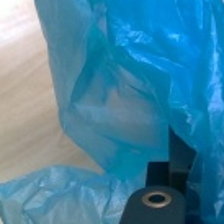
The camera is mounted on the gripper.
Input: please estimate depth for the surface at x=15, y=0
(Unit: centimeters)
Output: roughly 35.5 centimeters
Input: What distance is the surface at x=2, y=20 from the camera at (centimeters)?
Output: roughly 33.9 centimeters
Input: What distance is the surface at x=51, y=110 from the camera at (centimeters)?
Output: roughly 29.0 centimeters
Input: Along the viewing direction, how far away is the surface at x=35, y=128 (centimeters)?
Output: roughly 28.0 centimeters
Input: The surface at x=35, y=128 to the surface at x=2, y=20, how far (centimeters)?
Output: roughly 11.7 centimeters
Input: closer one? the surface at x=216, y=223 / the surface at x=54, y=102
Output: the surface at x=216, y=223
